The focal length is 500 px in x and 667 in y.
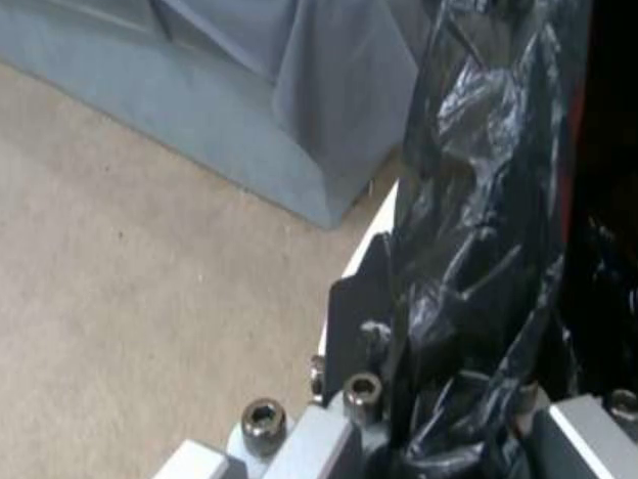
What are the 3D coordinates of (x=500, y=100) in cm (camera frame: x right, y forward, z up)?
(3.5, 9.6, 2.0)

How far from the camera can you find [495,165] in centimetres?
9.3

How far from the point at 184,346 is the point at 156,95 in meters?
0.29

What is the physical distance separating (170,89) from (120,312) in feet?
0.76

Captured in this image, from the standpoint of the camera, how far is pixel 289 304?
1.924ft

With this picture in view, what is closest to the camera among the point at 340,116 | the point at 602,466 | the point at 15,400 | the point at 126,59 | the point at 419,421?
the point at 602,466

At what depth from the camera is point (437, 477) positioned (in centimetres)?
8.8

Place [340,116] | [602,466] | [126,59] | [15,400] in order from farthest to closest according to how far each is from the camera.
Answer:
[126,59] > [15,400] > [340,116] > [602,466]

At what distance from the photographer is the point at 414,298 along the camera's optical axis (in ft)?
0.32

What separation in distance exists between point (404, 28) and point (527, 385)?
1.443 ft

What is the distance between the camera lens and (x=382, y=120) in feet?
1.71

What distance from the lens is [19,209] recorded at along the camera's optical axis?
792 mm

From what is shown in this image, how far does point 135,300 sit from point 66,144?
34.9 cm

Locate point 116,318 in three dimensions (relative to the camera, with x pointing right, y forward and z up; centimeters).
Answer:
(-24.8, 62.6, -7.4)

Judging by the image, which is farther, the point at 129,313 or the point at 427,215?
the point at 129,313

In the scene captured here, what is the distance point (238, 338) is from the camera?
573 mm

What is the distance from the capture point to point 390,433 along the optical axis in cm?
9.5

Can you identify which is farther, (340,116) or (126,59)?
(126,59)

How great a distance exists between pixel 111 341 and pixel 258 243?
196mm

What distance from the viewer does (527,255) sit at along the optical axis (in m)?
0.09

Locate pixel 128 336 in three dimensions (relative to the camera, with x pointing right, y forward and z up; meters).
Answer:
(-0.226, 0.607, -0.087)

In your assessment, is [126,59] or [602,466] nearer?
[602,466]

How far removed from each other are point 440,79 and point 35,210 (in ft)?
2.67
